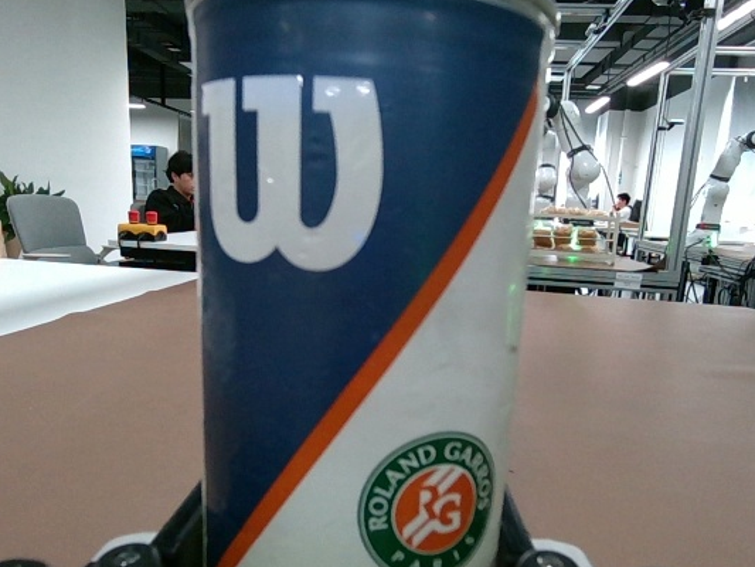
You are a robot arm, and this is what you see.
Report the depth value at the blue-and-white Wilson can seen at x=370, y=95.
Answer: From the lens, the blue-and-white Wilson can is about 8.3 cm away.
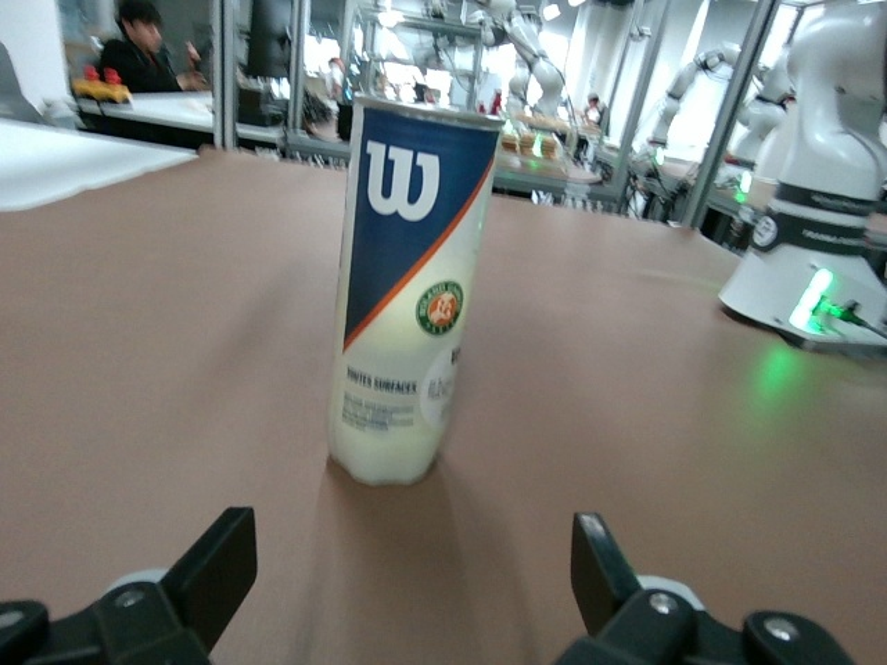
Report the depth value at the blue-and-white Wilson can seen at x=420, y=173.
Answer: From the lens, the blue-and-white Wilson can is about 23.5 cm away.
